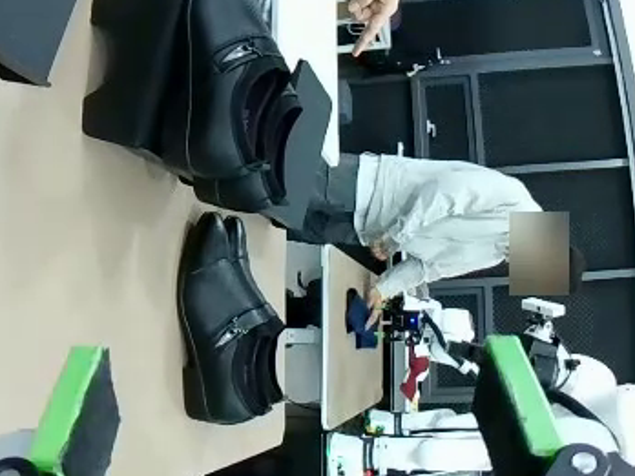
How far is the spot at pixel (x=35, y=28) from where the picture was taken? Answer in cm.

Around 42.7 centimeters

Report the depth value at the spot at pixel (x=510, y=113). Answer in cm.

Around 528.1 centimeters

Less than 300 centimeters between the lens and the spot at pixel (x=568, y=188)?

No

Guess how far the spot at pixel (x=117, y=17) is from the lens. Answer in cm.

Around 61.8 centimeters

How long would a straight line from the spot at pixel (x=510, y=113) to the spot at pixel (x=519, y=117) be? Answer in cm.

Around 8.4 centimeters

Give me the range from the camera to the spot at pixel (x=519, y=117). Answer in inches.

Around 206.7 inches

